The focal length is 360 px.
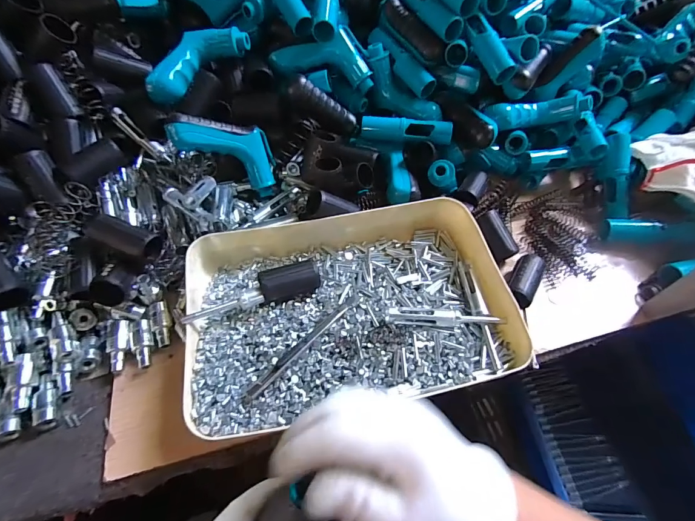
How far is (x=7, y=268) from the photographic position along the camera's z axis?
0.371 m

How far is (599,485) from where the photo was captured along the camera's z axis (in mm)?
548

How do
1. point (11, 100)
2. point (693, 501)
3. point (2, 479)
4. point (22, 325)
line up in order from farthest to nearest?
1. point (693, 501)
2. point (11, 100)
3. point (22, 325)
4. point (2, 479)

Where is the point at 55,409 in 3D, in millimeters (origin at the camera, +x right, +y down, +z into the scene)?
(-278, 142, 350)

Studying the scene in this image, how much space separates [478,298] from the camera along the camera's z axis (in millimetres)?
391

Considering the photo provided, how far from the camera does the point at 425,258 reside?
44.2 centimetres

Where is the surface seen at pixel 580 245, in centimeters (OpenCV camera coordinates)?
(30.2, -2.0, 45.6)

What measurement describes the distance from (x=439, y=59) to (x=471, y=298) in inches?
13.15

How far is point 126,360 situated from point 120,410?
48 millimetres

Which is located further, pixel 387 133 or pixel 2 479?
pixel 387 133

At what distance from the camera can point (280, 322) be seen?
0.372 metres

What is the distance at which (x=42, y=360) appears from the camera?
0.367 meters

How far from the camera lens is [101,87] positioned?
442 millimetres

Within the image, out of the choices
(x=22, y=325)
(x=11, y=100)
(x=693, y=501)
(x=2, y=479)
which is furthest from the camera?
(x=693, y=501)

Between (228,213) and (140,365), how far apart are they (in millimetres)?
196

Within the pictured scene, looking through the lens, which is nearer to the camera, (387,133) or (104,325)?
(104,325)

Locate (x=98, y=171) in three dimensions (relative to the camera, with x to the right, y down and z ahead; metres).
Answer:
(-0.297, -0.106, 0.441)

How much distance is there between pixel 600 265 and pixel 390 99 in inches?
14.31

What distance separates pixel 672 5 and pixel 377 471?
2.989ft

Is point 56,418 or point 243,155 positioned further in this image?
point 243,155

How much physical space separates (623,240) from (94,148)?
68.5 centimetres

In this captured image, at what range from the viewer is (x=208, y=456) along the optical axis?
1.103 feet

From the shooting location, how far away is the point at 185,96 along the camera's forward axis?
1.541 ft
